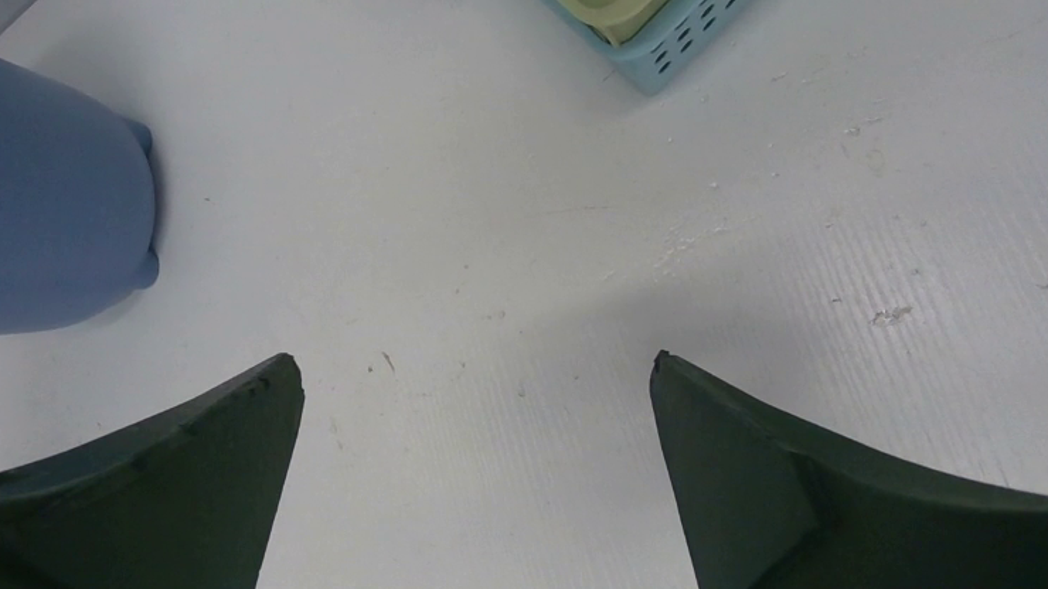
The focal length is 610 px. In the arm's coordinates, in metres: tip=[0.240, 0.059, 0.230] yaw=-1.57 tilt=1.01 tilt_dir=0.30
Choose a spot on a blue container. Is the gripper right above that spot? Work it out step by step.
Blue container: pixel (7, 191)
Spot straight below the gripper: (645, 349)
Error right in the image ≈ -0.370 m
Error up in the image ≈ 0.098 m
Image right, in the arm's axes = (cos(yaw), sin(yaw)) = (cos(-1.57), sin(-1.57)) = (0.001, -1.000)
Image up, in the arm's axes = (-sin(yaw), cos(yaw)) = (1.000, 0.001)
Move = error right · image right + error up · image up = -0.370 · (0.001, -1.000) + 0.098 · (1.000, 0.001) = (0.098, 0.370) m
Target = tip + move = (0.240, 0.059) + (0.098, 0.370) = (0.338, 0.429) m
Length of the move = √(0.098² + 0.370²) = 0.383 m
Lined up (within 0.02 m)? 0.383 ≥ 0.02, so no
